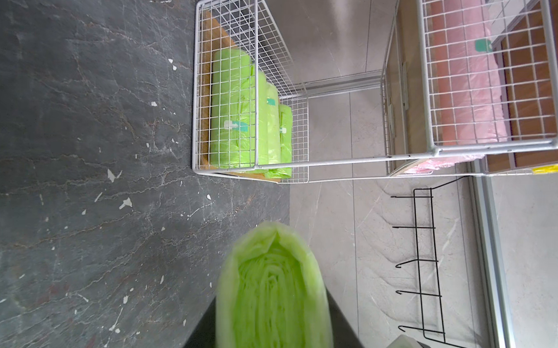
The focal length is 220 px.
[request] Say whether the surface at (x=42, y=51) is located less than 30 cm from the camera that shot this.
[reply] Yes.
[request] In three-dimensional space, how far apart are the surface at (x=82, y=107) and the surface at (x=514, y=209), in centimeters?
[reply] 79.4
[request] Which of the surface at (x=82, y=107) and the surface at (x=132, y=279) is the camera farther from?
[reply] surface at (x=132, y=279)
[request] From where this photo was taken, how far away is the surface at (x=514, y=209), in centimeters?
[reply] 53.4
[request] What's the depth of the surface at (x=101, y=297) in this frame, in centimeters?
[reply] 15.8
